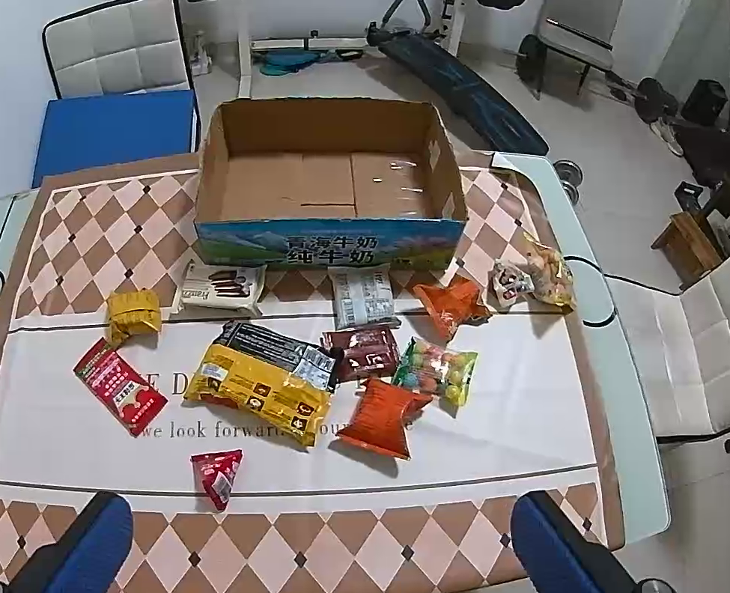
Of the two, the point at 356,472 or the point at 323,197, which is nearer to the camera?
the point at 356,472

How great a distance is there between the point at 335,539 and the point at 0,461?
0.462 m

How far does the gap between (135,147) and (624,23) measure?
2.709m

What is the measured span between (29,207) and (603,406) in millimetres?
1001

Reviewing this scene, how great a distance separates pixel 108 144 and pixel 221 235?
750 millimetres

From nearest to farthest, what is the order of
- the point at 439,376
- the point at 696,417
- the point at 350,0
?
the point at 439,376 < the point at 696,417 < the point at 350,0

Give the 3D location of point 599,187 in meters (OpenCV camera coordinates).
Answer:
(1.108, -0.539, 1.932)

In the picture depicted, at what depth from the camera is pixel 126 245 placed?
2.070 ft

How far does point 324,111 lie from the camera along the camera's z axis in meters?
0.674

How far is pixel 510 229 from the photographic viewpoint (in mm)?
719

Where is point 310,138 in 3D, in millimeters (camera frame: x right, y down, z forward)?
(-84, -260, 718)

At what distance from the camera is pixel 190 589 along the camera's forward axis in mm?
405

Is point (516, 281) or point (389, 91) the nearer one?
point (516, 281)

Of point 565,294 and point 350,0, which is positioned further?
point 350,0

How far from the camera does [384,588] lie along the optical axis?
0.434m

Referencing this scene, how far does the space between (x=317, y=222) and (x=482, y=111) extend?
1591 mm

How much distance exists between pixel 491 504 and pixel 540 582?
0.453 metres

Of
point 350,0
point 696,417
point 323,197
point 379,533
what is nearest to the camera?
point 379,533

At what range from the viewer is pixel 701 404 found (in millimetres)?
917

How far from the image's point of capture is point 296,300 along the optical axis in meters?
0.607

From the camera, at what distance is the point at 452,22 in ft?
6.397

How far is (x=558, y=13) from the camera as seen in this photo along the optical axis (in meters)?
1.942

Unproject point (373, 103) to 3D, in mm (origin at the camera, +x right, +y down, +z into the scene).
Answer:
(19, -297, 663)
